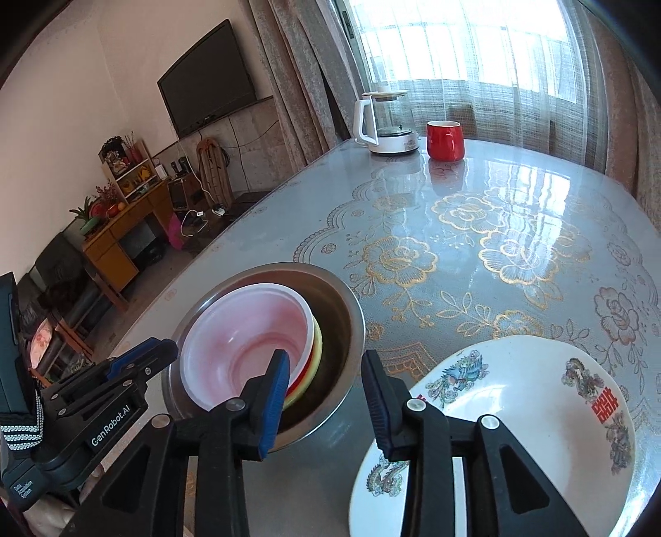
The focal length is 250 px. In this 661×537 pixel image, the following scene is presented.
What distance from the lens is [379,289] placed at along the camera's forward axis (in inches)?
10.32

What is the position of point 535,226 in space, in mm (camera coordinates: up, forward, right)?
(89, 266, 304)

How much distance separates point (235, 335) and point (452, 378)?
18.7 centimetres

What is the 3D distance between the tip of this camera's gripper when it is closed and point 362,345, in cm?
3.8

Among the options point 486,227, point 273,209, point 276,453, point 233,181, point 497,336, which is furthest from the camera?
point 233,181

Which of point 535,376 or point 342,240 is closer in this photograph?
point 535,376

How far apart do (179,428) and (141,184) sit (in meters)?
3.083

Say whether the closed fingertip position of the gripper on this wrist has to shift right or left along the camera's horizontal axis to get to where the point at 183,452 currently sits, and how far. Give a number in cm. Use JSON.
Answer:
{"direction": "left", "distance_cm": 4.7}

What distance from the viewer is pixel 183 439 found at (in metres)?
0.061

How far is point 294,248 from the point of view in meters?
0.356

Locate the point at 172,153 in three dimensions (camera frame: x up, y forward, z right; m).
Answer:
(1.252, 1.802, -1.417)

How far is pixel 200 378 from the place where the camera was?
18.1cm

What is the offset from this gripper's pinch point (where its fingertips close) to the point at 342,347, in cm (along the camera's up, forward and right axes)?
(-0.6, 4.9, 1.1)

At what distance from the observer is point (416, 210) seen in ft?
1.164

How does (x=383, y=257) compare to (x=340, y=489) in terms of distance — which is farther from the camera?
(x=383, y=257)

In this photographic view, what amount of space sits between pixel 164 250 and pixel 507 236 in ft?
9.992

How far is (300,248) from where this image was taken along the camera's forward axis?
0.352 m

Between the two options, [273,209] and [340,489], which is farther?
[273,209]

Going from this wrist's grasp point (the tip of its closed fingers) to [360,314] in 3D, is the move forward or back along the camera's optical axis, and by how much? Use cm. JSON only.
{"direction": "forward", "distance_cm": 4.9}

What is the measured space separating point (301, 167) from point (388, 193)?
39.23 inches

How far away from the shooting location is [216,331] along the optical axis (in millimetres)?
215

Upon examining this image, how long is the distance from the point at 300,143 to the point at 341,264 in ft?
3.631

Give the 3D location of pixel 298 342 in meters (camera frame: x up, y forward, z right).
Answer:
(-0.046, 0.216, -0.023)

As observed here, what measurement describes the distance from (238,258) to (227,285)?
144 millimetres

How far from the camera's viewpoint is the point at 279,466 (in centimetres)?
15.8

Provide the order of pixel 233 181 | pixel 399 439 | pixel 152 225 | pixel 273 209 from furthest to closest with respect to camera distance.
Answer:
pixel 152 225
pixel 233 181
pixel 273 209
pixel 399 439

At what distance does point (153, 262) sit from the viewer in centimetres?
236.2
